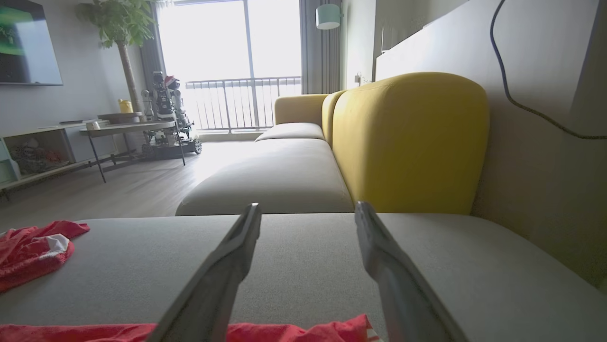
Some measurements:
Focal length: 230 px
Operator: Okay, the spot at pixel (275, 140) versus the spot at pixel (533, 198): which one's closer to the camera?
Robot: the spot at pixel (533, 198)
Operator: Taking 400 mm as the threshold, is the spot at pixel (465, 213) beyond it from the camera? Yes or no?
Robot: yes
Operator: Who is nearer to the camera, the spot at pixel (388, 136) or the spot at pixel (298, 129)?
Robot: the spot at pixel (388, 136)
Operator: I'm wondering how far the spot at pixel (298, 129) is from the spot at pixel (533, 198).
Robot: about 1682 mm
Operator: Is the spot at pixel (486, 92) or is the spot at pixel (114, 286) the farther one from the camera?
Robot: the spot at pixel (486, 92)
